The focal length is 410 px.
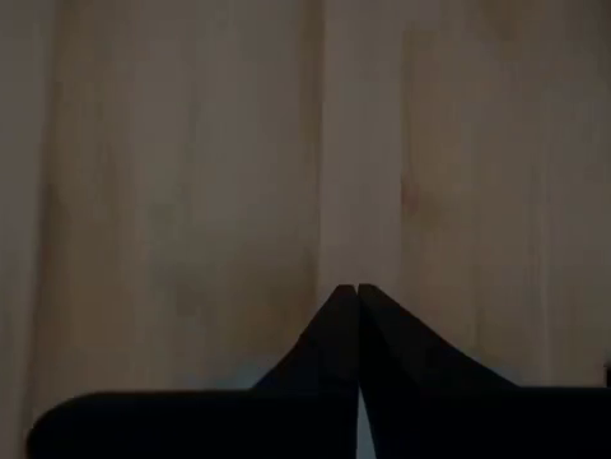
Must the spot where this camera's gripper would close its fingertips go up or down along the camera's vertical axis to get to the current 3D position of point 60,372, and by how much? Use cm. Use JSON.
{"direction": "down", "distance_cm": 4.9}

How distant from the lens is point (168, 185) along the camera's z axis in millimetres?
214

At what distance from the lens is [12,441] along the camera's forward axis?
194 mm

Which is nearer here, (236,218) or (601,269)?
(236,218)

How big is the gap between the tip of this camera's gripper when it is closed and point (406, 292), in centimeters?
12.5

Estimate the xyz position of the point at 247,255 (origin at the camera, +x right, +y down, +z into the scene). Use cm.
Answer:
(-3.0, 1.4, 21.6)

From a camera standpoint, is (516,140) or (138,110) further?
(516,140)

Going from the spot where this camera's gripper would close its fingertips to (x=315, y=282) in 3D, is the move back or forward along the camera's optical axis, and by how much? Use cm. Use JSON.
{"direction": "forward", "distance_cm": 11.1}

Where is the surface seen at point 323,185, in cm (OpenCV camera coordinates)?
(1.0, -2.4, 22.6)

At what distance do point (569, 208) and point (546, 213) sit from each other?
0.016 m

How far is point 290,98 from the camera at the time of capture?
0.227 metres

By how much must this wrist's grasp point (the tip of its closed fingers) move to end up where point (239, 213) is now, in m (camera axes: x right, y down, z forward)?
(-0.048, -0.028, 0.109)

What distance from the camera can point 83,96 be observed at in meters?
0.213

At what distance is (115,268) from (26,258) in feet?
0.135

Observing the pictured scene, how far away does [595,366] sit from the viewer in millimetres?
238

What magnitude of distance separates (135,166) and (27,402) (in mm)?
123

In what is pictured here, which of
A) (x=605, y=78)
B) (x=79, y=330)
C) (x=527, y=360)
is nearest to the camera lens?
(x=79, y=330)

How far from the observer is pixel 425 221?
0.759ft

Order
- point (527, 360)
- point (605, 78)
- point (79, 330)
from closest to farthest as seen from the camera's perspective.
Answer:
point (79, 330) < point (527, 360) < point (605, 78)

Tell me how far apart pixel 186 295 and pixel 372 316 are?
0.147 m

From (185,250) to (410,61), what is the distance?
0.545ft

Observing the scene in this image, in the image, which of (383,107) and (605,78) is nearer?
(383,107)

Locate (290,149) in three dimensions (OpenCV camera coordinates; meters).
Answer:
(-0.008, -0.043, 0.225)

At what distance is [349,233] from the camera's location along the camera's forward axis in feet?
0.738

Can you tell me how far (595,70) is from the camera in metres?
0.256

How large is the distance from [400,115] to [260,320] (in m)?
0.138

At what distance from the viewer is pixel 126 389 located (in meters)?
0.202
